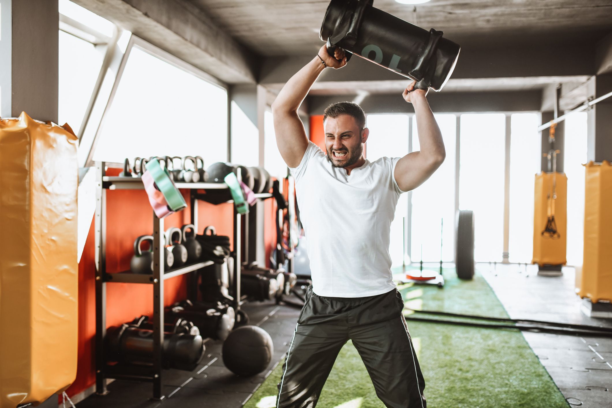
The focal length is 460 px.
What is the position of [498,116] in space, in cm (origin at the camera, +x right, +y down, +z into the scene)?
(303, -138, 722)

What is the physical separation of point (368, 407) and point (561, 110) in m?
6.18

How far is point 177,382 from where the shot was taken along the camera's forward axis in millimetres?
2762

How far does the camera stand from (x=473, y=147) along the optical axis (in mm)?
7270

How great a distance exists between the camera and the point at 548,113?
674 cm

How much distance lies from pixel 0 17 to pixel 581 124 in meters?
7.85

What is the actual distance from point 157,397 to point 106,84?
1.97m

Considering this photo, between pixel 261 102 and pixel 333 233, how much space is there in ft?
12.7

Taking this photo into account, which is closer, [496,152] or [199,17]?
[199,17]

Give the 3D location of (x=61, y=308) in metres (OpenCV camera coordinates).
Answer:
(-1.03, 0.44, 1.93)

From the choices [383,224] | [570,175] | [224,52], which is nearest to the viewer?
[383,224]

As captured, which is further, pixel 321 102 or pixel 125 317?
pixel 321 102

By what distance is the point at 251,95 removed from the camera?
16.8ft

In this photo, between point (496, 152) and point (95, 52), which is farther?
point (496, 152)

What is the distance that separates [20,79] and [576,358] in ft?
12.2

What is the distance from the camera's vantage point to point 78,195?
2.39 meters

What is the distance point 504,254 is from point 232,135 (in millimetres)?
4828

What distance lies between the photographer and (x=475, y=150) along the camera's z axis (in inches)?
287

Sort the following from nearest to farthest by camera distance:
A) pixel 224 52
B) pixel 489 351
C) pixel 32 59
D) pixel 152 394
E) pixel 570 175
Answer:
pixel 32 59
pixel 152 394
pixel 489 351
pixel 224 52
pixel 570 175

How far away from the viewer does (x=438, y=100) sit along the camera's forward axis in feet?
22.2

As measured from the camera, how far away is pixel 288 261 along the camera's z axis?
534cm

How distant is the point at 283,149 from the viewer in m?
1.71

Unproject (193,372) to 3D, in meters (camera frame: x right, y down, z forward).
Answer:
(-0.71, 1.07, 2.90)
